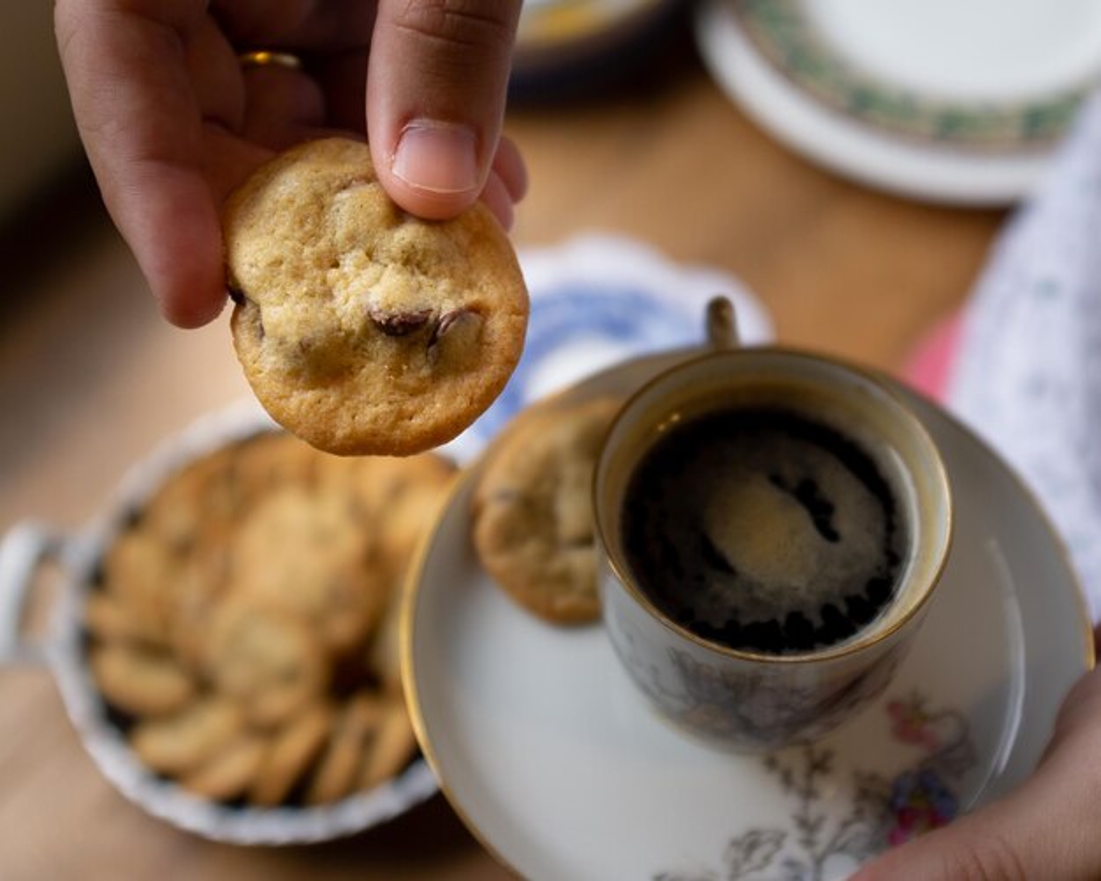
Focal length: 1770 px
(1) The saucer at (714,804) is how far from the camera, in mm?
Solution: 321 millimetres
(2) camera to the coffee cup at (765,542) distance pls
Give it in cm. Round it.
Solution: 32 centimetres
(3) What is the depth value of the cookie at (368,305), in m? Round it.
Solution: 0.28 metres
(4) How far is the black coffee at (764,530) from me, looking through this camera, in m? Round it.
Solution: 0.32 metres
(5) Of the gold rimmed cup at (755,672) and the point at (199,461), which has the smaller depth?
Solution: The gold rimmed cup at (755,672)
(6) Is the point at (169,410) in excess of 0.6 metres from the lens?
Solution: Nope
